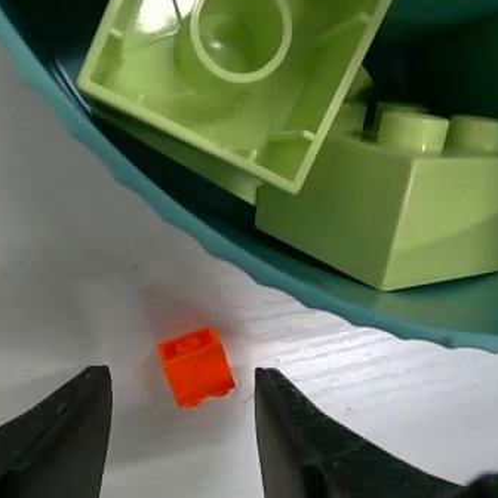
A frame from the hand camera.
Exceeds 1.1 inches in width: the small orange brick seen at column 194, row 363? Return a boolean.
Answer:
false
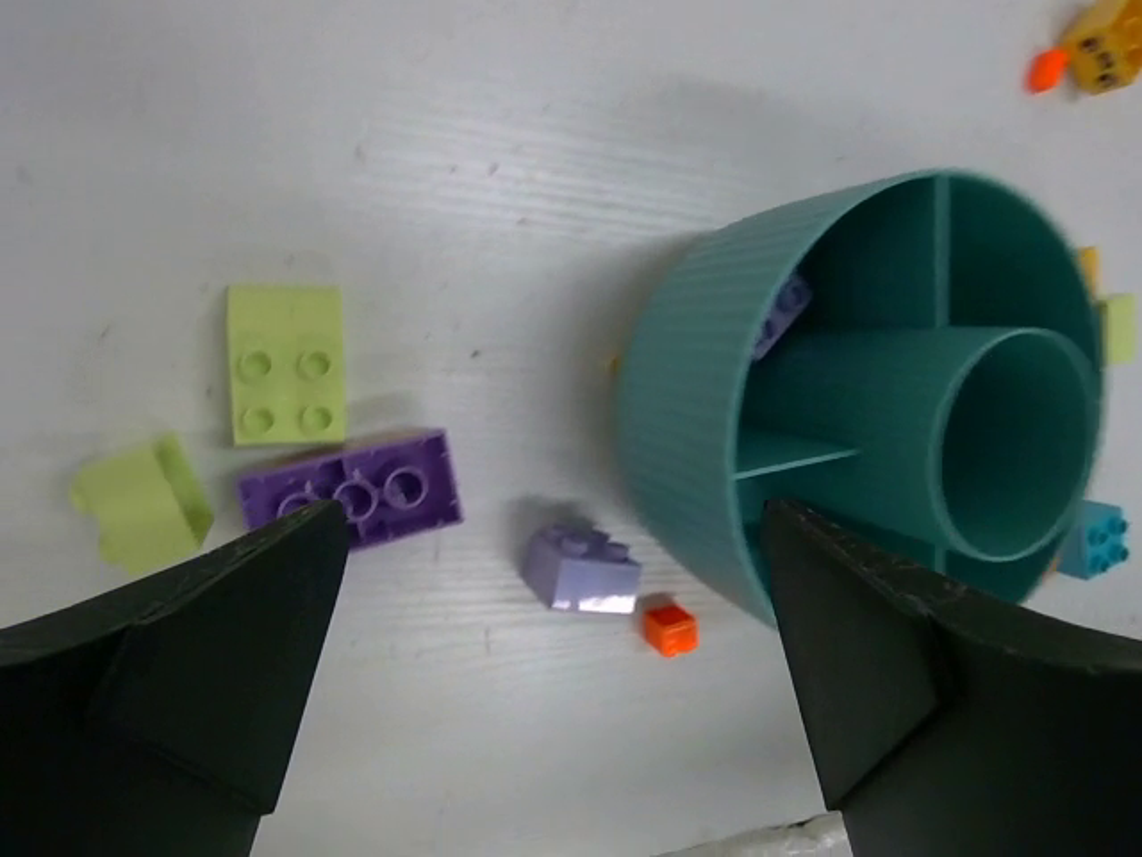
Exceeds 4 inches in width: the small lilac square plastic brick seen at column 577, row 570? Return a boolean.
Answer:
false
